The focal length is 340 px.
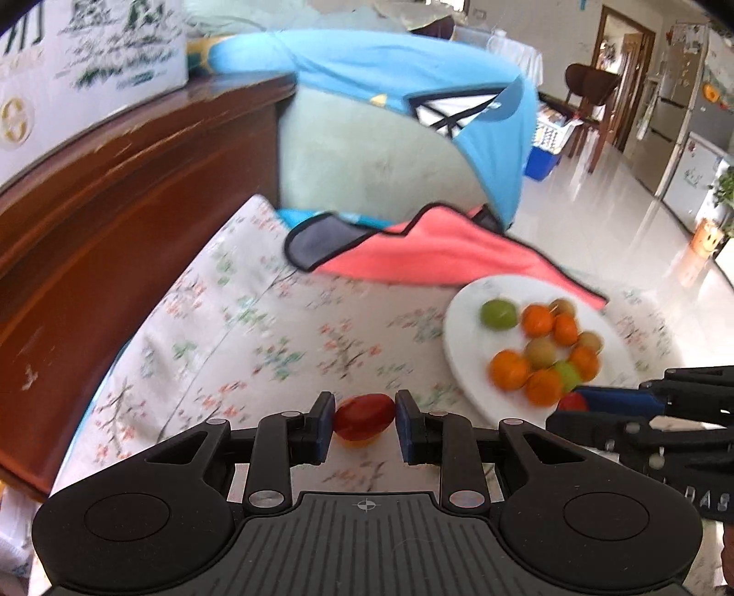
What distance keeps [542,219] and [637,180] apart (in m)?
2.33

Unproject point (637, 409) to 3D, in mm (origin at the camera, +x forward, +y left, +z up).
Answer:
(133, -140, -48)

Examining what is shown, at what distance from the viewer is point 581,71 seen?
176.0 cm

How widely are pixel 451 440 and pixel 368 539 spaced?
0.146 ft

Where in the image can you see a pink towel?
[427, 252]

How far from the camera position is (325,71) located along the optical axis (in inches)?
12.69

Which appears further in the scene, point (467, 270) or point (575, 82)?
point (575, 82)

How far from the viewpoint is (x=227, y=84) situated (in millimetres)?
259

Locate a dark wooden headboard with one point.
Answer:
(114, 206)

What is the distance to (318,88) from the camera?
0.34 metres

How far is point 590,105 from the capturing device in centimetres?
174.8

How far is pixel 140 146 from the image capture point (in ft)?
0.55

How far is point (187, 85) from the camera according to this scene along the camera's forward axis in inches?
10.52

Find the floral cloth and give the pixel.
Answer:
(239, 331)

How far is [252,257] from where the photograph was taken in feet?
1.06

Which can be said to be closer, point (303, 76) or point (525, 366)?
point (525, 366)

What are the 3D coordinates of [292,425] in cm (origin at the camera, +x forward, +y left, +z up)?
(10.5, 2.4, -3.5)

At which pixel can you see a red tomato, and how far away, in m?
[364,414], 0.138 m

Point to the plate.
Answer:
(464,331)

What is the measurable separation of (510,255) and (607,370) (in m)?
0.16

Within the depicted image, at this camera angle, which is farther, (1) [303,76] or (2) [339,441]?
(1) [303,76]

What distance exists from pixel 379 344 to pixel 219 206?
20.8 centimetres
